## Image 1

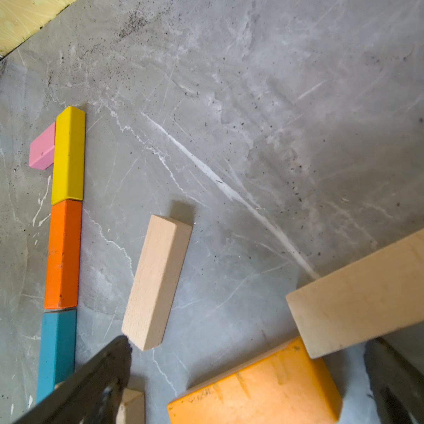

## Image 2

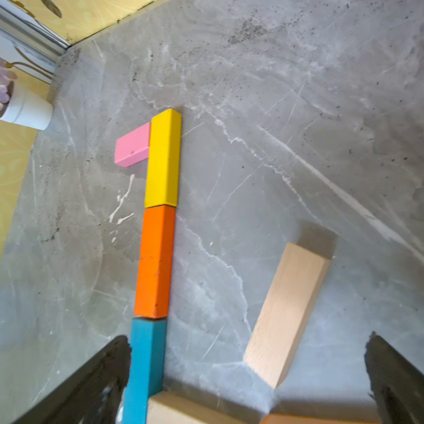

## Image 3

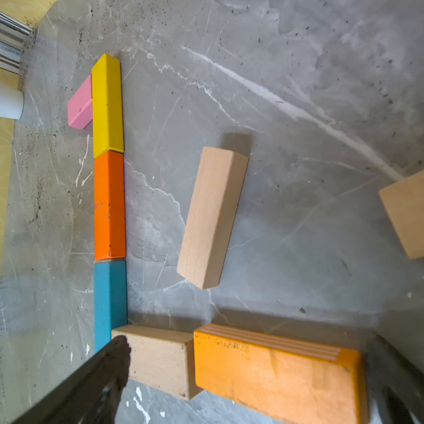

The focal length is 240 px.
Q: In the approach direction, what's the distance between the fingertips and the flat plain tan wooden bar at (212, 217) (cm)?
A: 5.9 centimetres
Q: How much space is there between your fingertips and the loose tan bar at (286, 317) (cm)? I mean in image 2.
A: 5.3 centimetres
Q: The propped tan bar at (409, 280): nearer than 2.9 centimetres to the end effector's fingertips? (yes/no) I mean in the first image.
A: no
